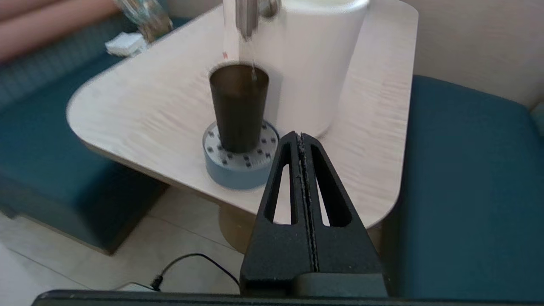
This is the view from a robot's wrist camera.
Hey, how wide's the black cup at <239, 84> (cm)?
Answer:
Approximately 6.5 cm.
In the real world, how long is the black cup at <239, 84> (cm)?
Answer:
Approximately 12.5 cm.
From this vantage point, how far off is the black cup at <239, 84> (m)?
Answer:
Approximately 0.372 m.
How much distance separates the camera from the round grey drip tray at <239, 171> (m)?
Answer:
Approximately 0.396 m.
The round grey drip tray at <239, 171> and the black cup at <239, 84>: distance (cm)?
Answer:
Approximately 12.2 cm.
